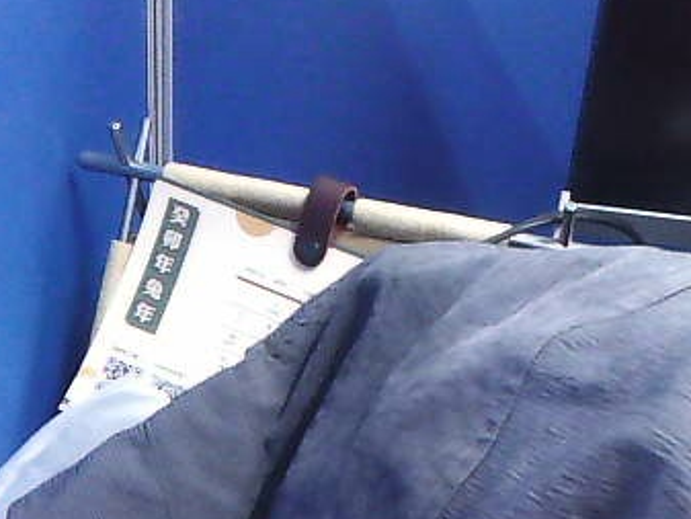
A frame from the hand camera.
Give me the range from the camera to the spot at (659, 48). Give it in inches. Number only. 16.8
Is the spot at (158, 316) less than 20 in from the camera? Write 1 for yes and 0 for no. 1
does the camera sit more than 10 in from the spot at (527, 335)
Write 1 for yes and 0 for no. 0
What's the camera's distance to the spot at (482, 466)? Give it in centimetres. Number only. 19.0
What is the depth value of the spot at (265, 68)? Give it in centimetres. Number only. 58.9
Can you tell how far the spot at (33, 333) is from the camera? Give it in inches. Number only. 16.7
